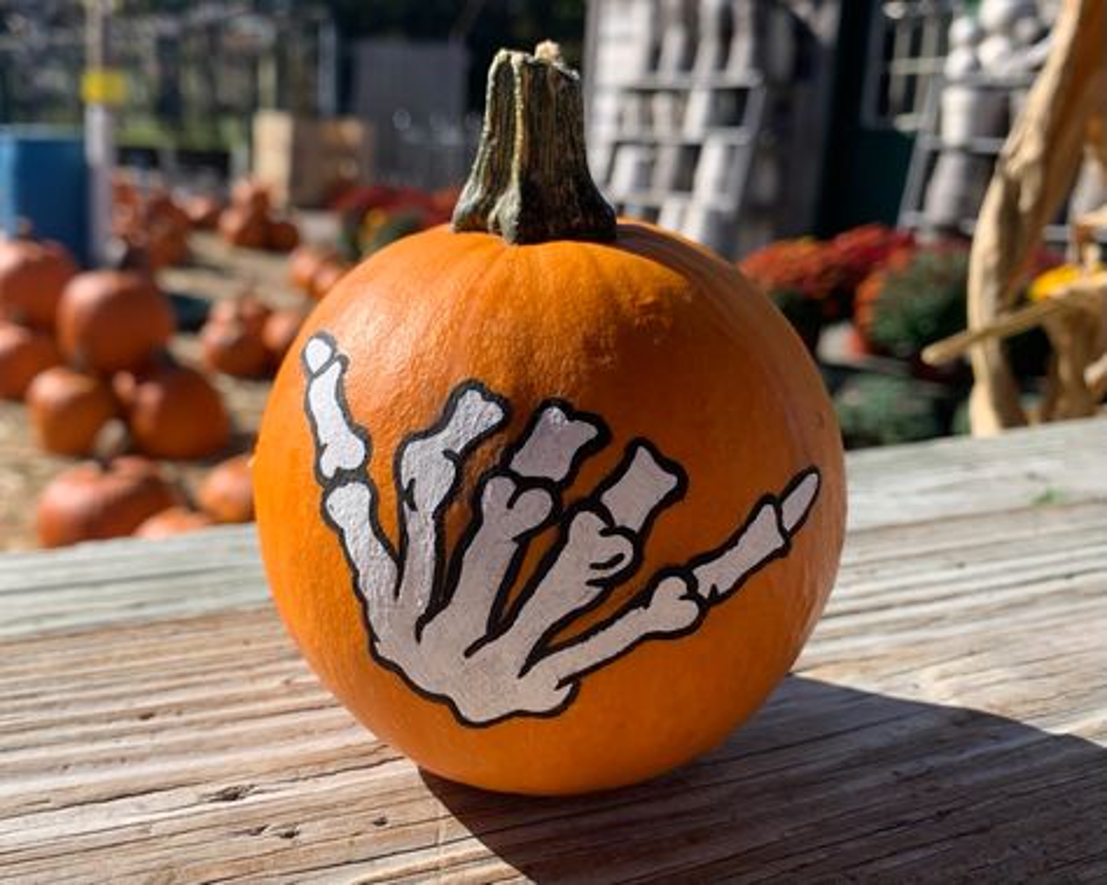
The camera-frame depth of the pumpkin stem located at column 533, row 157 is 36.8 centimeters.
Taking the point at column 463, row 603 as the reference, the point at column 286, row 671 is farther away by 11.0 centimeters.
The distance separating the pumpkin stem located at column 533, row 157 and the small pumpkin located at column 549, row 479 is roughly 7.2 centimeters.
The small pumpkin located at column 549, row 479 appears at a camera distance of 34.1 centimeters.
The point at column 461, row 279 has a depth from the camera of 35.9 centimeters.
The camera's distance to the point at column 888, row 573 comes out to 53.4 centimeters.
